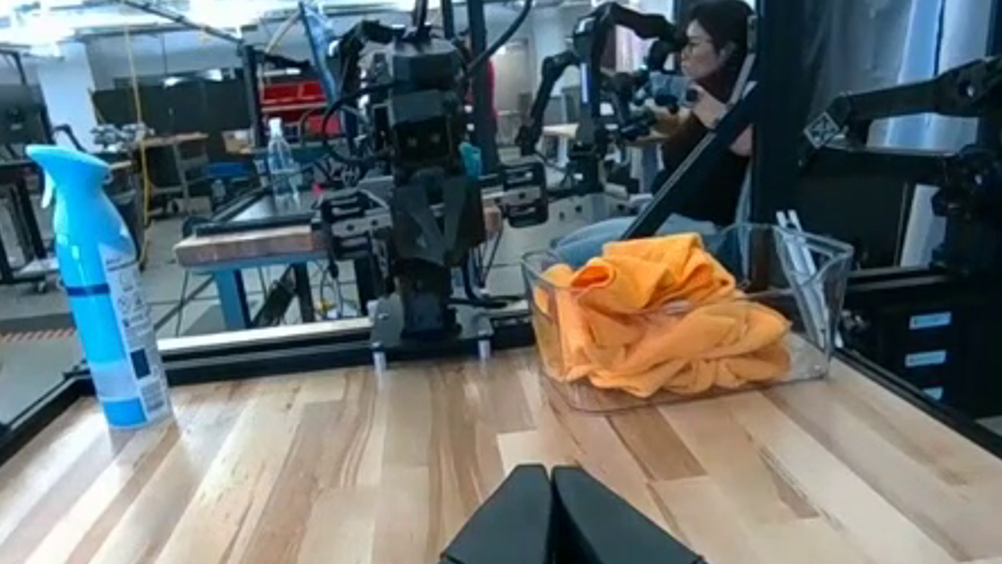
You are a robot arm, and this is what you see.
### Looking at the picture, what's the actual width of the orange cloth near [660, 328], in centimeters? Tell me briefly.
Probably around 17.2 cm.

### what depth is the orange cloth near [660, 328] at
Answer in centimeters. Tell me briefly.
Maybe 58.5 cm.

